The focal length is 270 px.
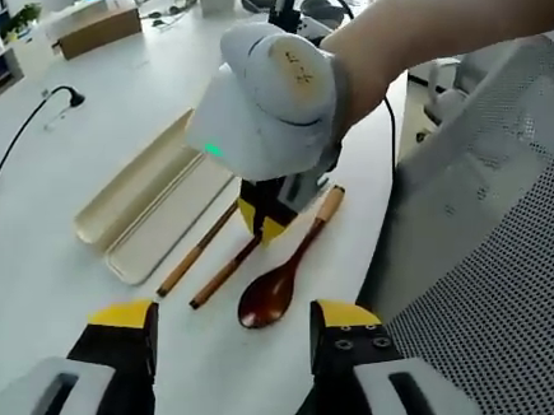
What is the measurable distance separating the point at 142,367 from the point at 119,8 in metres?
1.151

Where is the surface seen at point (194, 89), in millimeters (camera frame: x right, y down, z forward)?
(-149, -214, 441)

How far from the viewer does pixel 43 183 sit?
0.302 m

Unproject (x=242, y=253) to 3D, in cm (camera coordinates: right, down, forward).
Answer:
(-3.3, 4.6, 26.2)

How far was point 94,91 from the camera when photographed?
1.501ft

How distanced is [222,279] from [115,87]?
0.487m

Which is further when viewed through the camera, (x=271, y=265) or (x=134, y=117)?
(x=134, y=117)

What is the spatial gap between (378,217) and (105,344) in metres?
0.284

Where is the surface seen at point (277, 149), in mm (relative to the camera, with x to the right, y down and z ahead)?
(0, -25, 115)

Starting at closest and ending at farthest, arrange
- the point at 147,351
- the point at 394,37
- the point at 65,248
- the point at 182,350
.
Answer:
the point at 147,351 < the point at 394,37 < the point at 182,350 < the point at 65,248

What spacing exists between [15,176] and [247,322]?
469 mm

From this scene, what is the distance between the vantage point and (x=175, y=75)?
0.476m

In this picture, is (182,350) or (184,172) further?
(184,172)

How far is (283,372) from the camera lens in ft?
0.656

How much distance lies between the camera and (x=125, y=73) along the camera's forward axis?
19.62 inches

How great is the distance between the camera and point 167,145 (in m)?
0.334

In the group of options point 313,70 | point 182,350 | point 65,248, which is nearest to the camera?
point 313,70

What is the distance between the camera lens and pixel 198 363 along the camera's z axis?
200 mm

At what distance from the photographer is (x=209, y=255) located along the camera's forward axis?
0.261m

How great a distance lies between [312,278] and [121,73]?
23.82 inches

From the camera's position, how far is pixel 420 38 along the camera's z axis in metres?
0.128

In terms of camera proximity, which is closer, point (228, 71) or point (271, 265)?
point (228, 71)

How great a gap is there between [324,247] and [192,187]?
0.165 meters
